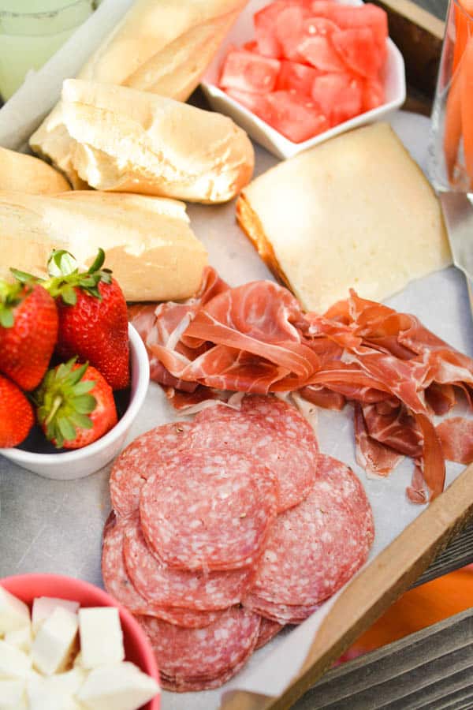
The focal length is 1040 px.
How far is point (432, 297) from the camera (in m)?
0.554
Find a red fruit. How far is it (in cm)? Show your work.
Location: (92, 319)
Edges: (65, 252), (119, 388)
Span in the image = √((119 − 65)² + (388 − 252)²) = 146 px
True span ≈ 5.8 cm
Depth = focal length × true span ÷ span in the image = 1040 × 5.8 ÷ 146 = 41.3 cm
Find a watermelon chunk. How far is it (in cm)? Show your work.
Location: (295, 116)
Edges: (266, 98), (325, 130)
Span in the image = √((325 − 266)² + (130 − 98)²) = 67 px
True span ≈ 3.7 cm
Depth = focal length × true span ÷ span in the image = 1040 × 3.7 ÷ 67 = 57.4 cm
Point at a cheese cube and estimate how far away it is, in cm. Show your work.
Location: (54, 641)
Edges: (43, 673), (66, 610)
Span in the image = √((66 − 43)² + (673 − 610)²) = 67 px
True span ≈ 2.3 cm
Depth = focal length × true span ÷ span in the image = 1040 × 2.3 ÷ 67 = 35.7 cm
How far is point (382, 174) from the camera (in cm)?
57.0
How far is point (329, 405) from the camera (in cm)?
50.6
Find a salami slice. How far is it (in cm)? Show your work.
Location: (318, 541)
Edges: (261, 612), (357, 478)
Span in the image = √((357 − 261)² + (612 − 478)²) = 165 px
True span ≈ 7.1 cm
Depth = focal length × true span ÷ span in the image = 1040 × 7.1 ÷ 165 = 44.8 cm
